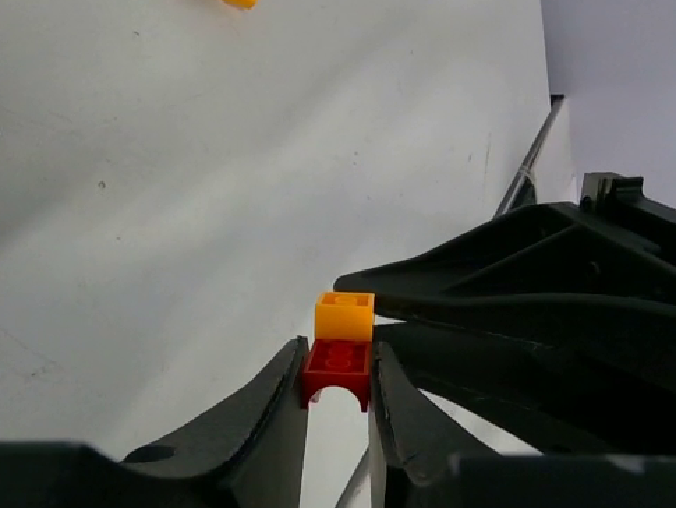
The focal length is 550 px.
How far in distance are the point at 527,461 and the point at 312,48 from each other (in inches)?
12.56

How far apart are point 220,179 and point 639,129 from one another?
679 mm

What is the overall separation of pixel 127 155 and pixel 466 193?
0.36 metres

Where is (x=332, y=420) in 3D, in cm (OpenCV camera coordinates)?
(-0.1, 2.8, 9.0)

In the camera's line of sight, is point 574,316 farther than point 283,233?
No

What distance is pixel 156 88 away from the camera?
0.24m

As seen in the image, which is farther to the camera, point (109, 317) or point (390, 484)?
point (109, 317)

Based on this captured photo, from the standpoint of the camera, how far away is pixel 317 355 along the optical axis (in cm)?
12.9

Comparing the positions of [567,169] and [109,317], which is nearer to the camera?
[109,317]

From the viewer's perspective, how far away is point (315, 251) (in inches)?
13.44

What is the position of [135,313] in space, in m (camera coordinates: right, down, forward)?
(-0.088, 0.026, 0.240)

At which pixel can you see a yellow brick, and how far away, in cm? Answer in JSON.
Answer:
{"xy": [344, 317], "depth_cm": 14.7}

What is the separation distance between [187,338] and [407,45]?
274 mm

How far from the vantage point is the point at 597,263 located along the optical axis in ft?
0.51

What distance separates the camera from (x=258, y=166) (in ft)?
0.96

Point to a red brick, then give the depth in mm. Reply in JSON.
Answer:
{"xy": [336, 364], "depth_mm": 122}

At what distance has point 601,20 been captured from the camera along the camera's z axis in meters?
0.68

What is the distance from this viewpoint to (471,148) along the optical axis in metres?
0.53

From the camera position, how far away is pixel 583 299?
0.13 m
